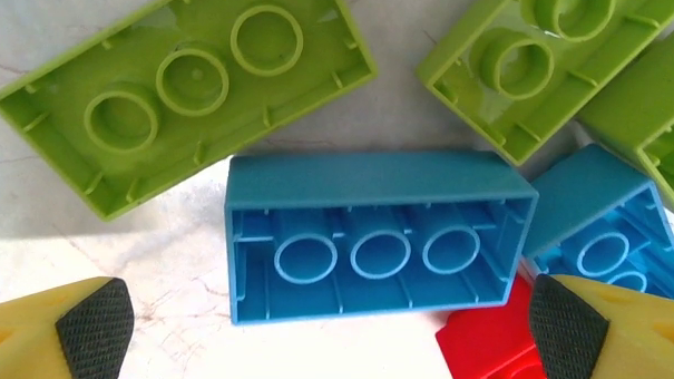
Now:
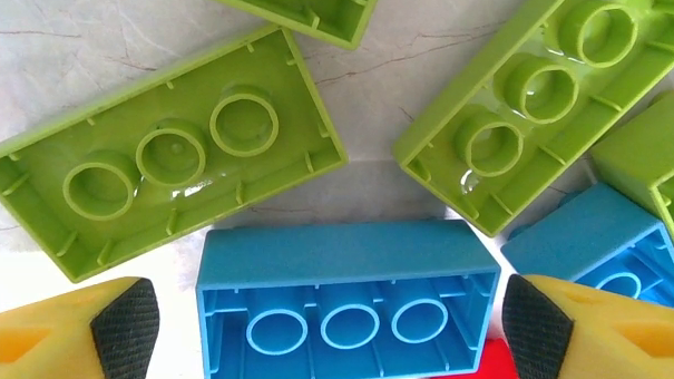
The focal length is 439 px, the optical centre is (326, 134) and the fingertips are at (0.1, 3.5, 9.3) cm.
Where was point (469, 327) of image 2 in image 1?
[499, 260]
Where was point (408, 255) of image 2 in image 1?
[440, 180]
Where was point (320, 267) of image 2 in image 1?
[351, 189]
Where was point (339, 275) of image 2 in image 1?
[372, 197]
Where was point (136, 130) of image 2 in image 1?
[154, 53]
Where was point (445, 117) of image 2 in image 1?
[474, 32]
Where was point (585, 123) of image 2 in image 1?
[618, 43]
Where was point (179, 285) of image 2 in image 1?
[206, 220]
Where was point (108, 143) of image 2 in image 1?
[126, 68]
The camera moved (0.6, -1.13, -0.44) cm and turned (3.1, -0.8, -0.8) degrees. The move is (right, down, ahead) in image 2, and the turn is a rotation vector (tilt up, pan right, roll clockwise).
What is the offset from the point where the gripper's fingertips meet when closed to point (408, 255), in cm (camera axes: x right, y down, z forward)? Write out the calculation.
In image 1: (440, 180)
Lens distortion: small
With the camera's turn undone = (440, 180) rotated by (-3.1, 0.8, 0.8) degrees = (447, 206)
Shift in y = 206 - 255 = -49 px
Pixels from centre = 206 - 134 = 72 px
Depth = (focal length * move down - pixels from centre * move ahead) / shift = (439 * (-1.13) - 72 * (-0.44)) / (-49) = (-496.07 - (-31.68)) / (-49) = -464.39 / (-49) = 9.5 cm
Right of the camera = (x - centre x) * depth / focal length = (408 - 326) * 9.5 / 439 = 1.8 cm
Down from the camera = (y - centre y) * depth / focal length = (255 - 134) * 9.5 / 439 = 2.6 cm
From the fingertips = (right, down, depth) - fingertips = (1.8, 2.6, 9.5) - (0.1, 3.5, 9.3) = (1.7, -0.9, 0.2) cm
Would closing now pinch that exact spot? maybe
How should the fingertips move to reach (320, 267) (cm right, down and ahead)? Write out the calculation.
In image 1: (351, 189)
Lens distortion: small
With the camera's turn undone = (351, 189) rotated by (-3.1, 0.8, 0.8) degrees = (356, 214)
Shift in y = 214 - 267 = -53 px
Pixels from centre = 214 - 134 = 80 px
Depth = (focal length * move down - pixels from centre * move ahead) / shift = (439 * (-1.13) - 80 * (-0.44)) / (-53) = (-496.07 - (-35.2)) / (-53) = -460.87 / (-53) = 8.7 cm
Right of the camera = (x - centre x) * depth / focal length = (320 - 326) * 8.7 / 439 = -0.1 cm
Down from the camera = (y - centre y) * depth / focal length = (267 - 134) * 8.7 / 439 = 2.6 cm
From the fingertips = (right, down, depth) - fingertips = (-0.1, 2.6, 8.7) - (0.1, 3.5, 9.3) = (-0.2, -0.9, -0.6) cm
Would closing now pinch that exact spot? maybe
